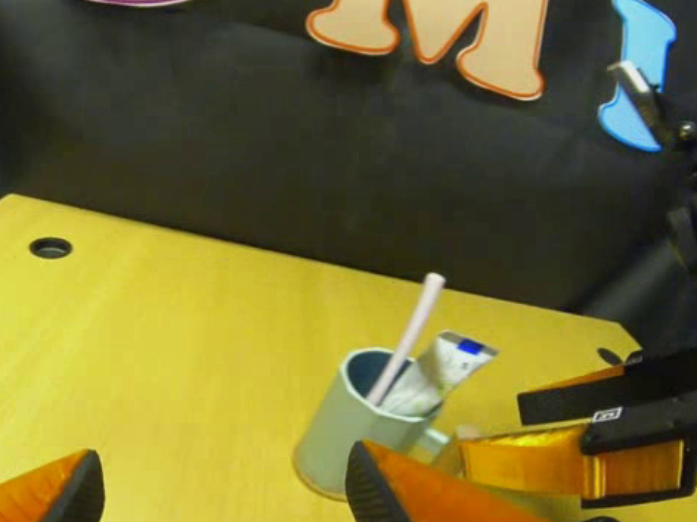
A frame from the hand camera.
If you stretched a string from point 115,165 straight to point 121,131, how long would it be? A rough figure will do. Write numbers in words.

Six centimetres

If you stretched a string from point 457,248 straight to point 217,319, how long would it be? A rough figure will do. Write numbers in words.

Forty-one centimetres

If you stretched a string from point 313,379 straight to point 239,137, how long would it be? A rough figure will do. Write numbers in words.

Thirty-six centimetres

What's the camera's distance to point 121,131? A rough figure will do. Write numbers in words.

Fifty-five centimetres

